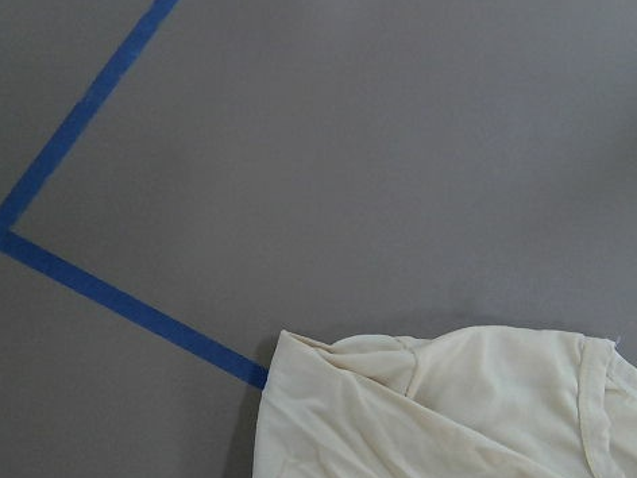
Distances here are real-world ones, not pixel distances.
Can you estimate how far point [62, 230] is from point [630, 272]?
330 millimeters.
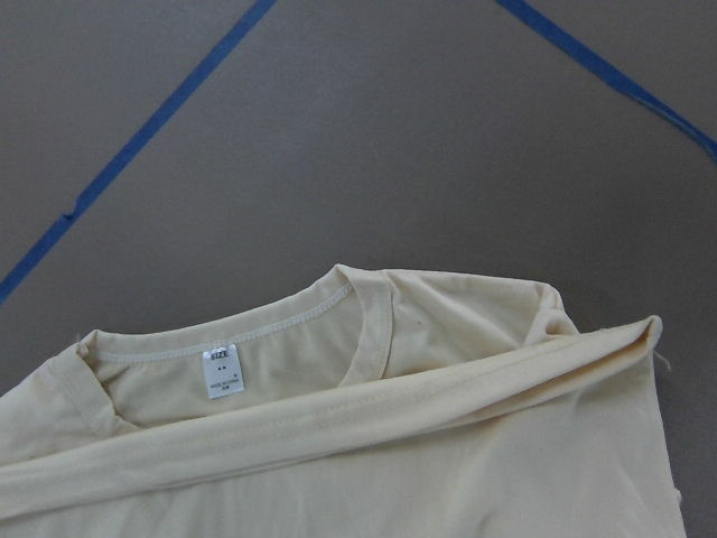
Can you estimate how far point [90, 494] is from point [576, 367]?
267 millimeters.
